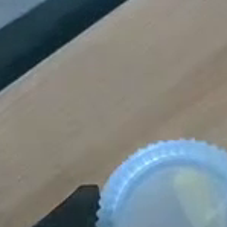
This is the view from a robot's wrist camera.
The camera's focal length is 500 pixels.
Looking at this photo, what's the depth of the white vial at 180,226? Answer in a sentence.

The estimated depth of the white vial at 180,226 from the camera is 9.3 cm.

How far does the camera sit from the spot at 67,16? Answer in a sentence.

Seen from the camera, the spot at 67,16 lies at a depth of 72.6 cm.

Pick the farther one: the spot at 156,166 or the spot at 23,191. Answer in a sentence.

In this photo, of the spot at 156,166 and the spot at 23,191, the more distant one is the spot at 23,191.

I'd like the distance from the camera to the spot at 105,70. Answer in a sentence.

The spot at 105,70 is at a depth of 15.9 cm.

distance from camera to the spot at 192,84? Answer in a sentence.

In camera coordinates, the spot at 192,84 has a depth of 15.7 cm.

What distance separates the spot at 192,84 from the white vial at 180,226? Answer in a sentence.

Between the spot at 192,84 and the white vial at 180,226, the distance is 7.2 cm.

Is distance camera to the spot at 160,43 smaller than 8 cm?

No

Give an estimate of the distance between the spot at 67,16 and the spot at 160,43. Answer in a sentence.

A straight line from the spot at 67,16 to the spot at 160,43 would be 58.4 cm long.

